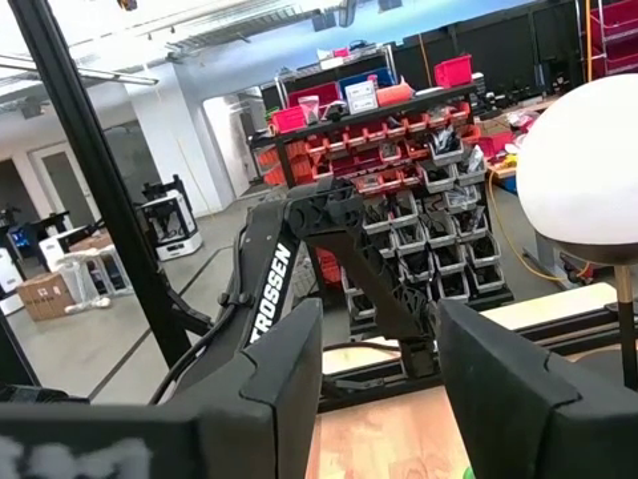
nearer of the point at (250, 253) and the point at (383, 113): The point at (250, 253).
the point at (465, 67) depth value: 208 centimeters.
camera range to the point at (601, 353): 59 centimeters.
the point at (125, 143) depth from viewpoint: 553 centimeters.
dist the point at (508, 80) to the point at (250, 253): 476 centimeters.
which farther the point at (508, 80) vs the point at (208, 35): The point at (208, 35).
